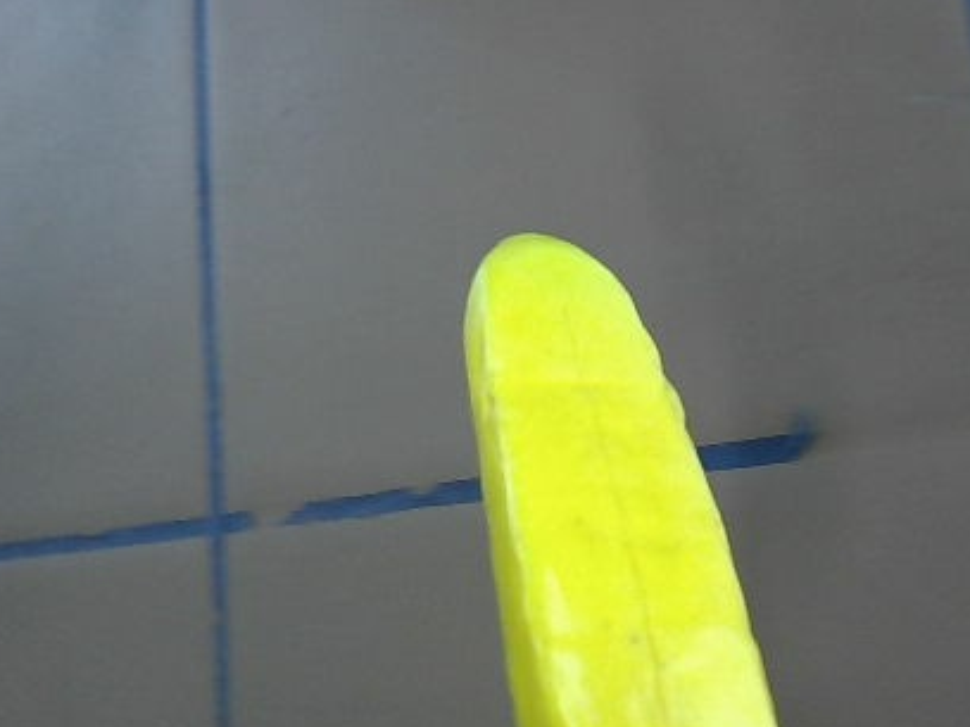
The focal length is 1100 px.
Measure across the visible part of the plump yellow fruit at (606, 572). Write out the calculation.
Real size ≈ 2.9 cm
Edge pixels: (499, 594), (728, 548)
Size in the image = √((728 − 499)² + (594 − 548)²) = 234 px
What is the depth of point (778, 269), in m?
0.411
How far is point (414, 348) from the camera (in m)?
0.508
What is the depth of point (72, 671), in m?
0.618
